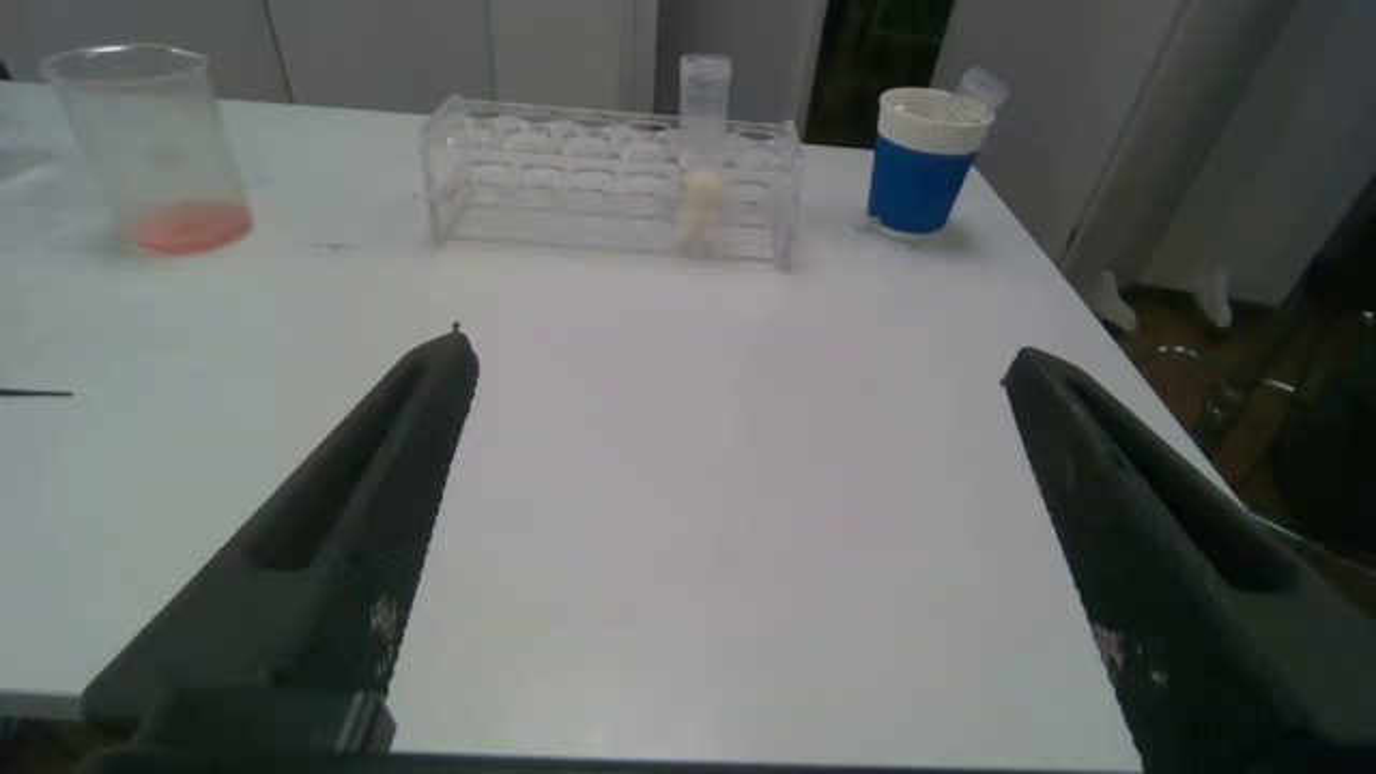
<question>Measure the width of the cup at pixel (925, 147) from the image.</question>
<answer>I'd put it at 6.4 cm.</answer>
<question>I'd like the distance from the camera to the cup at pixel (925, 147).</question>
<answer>I'd estimate 46.1 cm.</answer>
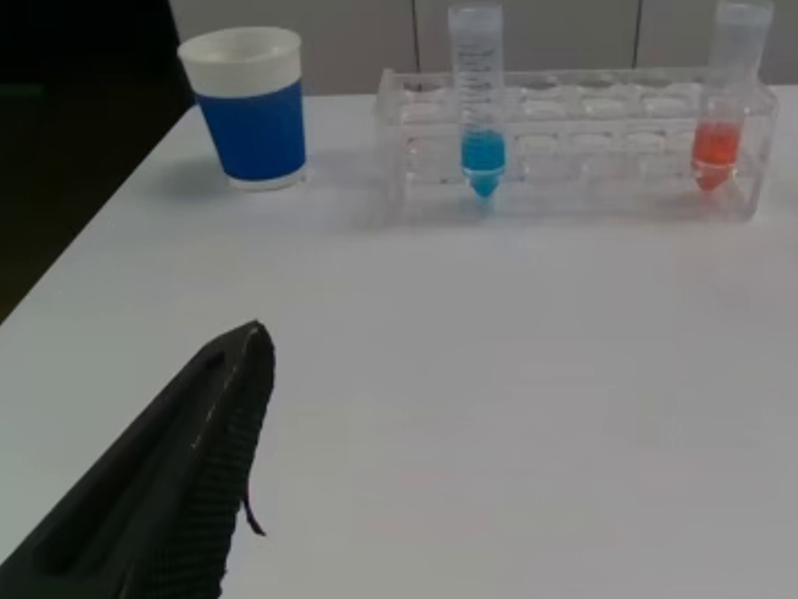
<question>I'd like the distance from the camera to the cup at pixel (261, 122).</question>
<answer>I'd estimate 47.3 cm.</answer>
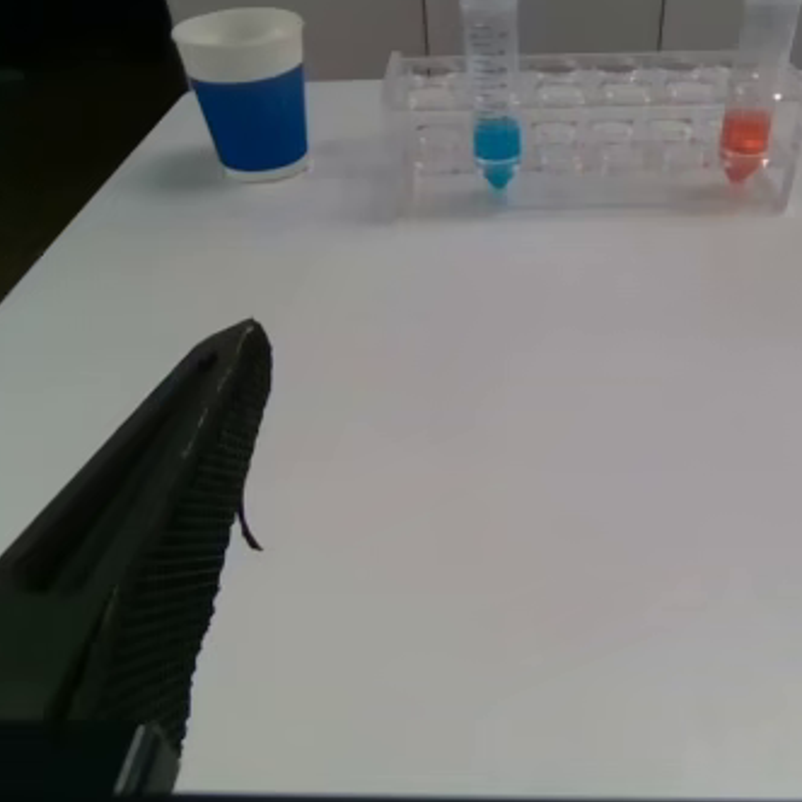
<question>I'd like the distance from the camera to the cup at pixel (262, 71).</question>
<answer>I'd estimate 46.2 cm.</answer>
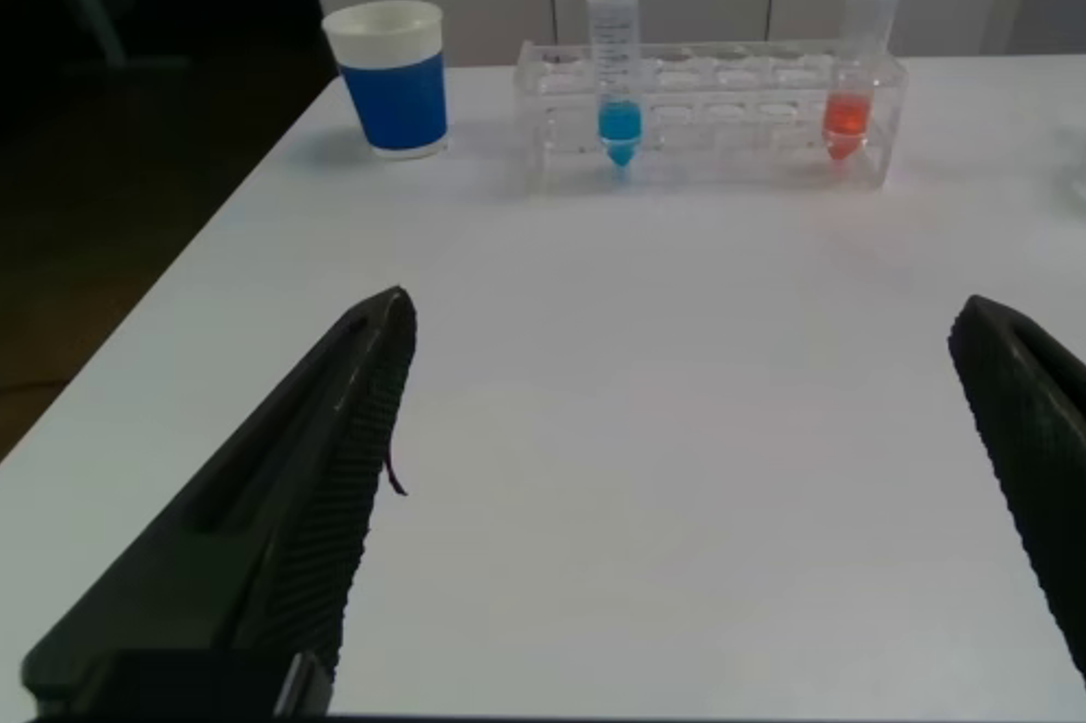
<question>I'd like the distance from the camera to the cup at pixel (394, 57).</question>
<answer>I'd estimate 45.6 cm.</answer>
